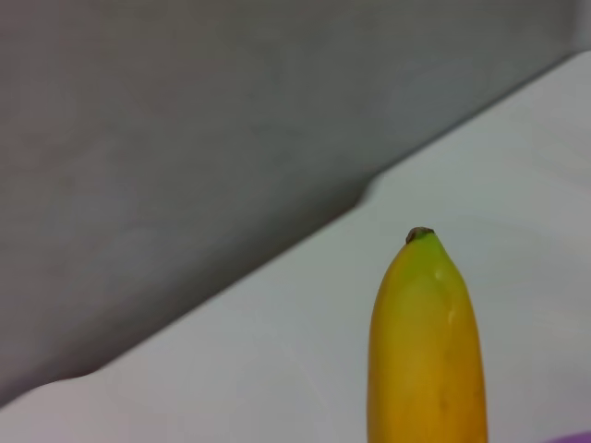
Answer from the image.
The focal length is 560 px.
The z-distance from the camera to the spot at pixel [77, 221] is 45.3 cm.
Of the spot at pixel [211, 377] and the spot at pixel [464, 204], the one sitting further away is the spot at pixel [464, 204].
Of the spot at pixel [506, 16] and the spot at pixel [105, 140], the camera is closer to the spot at pixel [105, 140].
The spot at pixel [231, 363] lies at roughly 48.8 cm from the camera.
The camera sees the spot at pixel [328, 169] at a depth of 59.2 cm.
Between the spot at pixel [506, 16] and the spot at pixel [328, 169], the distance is 26.5 cm.
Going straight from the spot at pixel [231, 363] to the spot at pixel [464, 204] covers 27.2 cm.
